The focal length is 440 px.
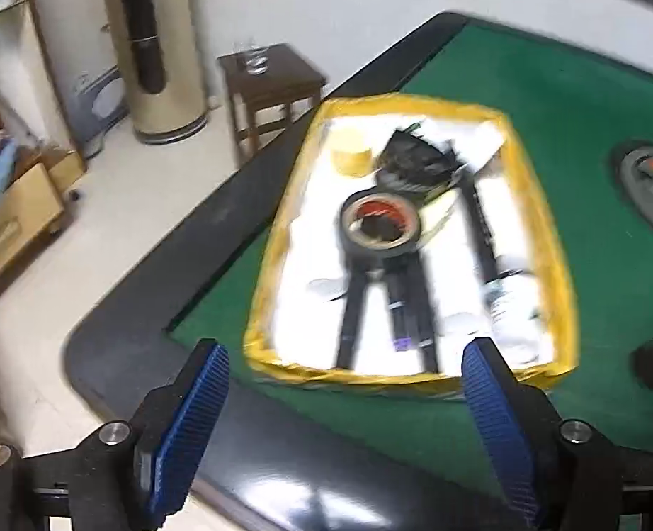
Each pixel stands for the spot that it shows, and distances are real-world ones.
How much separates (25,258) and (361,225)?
1472mm

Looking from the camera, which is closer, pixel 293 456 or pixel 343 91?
pixel 293 456

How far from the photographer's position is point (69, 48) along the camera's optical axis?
4.664 feet

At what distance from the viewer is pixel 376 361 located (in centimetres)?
24.8

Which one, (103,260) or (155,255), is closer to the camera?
(155,255)

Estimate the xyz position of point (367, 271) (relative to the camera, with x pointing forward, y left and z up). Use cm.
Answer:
(27.1, -2.5, -0.4)

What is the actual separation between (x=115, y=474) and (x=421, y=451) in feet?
0.602

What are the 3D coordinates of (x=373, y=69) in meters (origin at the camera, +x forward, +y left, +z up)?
(0.534, -0.061, 0.258)

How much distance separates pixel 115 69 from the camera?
1680 millimetres

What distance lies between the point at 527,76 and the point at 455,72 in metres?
0.115

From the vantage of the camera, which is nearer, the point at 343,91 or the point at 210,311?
the point at 210,311

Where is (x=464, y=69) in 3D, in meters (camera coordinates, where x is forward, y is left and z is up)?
(0.542, -0.192, 0.271)

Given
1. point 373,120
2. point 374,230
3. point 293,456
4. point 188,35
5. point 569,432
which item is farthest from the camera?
point 188,35

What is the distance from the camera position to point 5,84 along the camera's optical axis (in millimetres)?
1218

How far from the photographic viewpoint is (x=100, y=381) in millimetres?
238

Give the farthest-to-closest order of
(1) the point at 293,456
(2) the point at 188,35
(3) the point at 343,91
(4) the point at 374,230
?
(2) the point at 188,35 → (3) the point at 343,91 → (4) the point at 374,230 → (1) the point at 293,456

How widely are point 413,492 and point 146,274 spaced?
0.226m

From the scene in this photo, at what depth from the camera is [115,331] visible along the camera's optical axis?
261 millimetres

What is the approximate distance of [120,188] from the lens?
4.993 feet

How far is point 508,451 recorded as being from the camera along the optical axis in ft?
0.260

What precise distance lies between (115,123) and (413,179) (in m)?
1.958

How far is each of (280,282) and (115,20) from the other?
161.4 cm

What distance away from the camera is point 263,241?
0.324 metres
